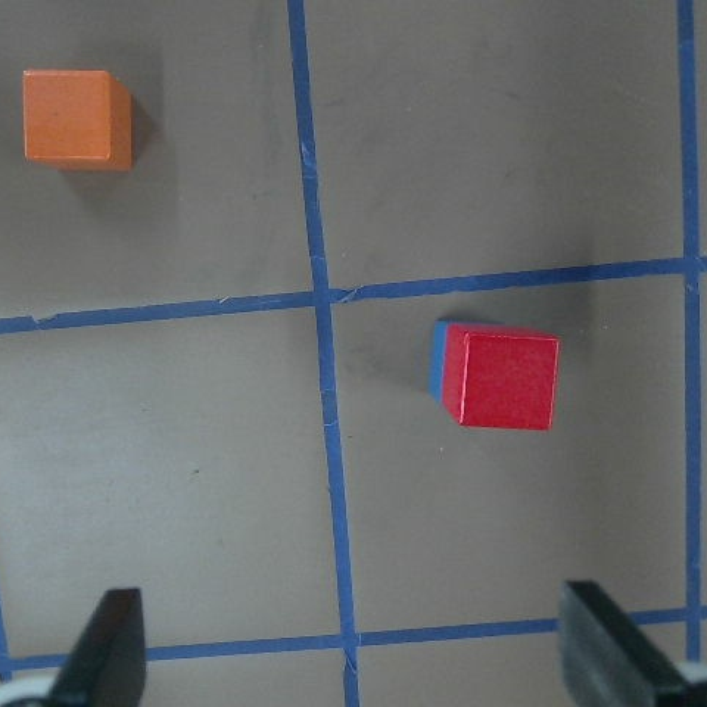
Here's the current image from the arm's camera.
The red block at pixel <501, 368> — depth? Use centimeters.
Roughly 34.7cm.
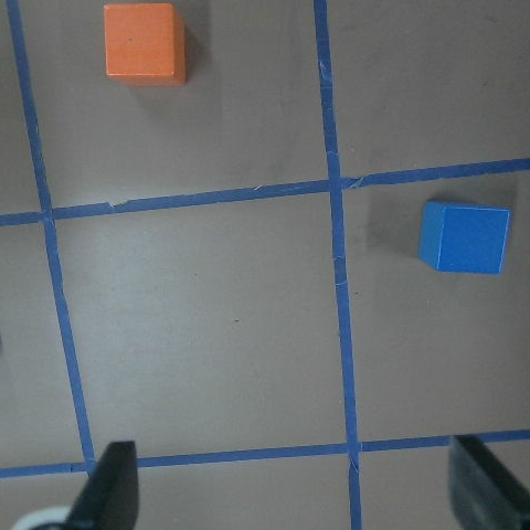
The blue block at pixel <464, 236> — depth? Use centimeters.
Roughly 37.7cm.
